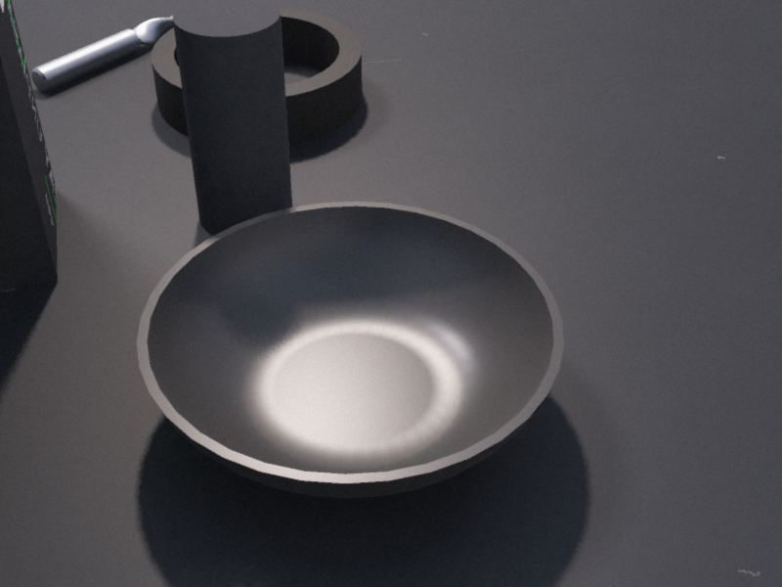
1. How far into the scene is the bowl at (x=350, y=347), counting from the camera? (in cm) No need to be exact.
33 centimeters
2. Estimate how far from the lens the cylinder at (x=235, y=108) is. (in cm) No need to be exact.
35 centimeters
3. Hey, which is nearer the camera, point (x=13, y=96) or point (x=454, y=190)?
Point (x=13, y=96)
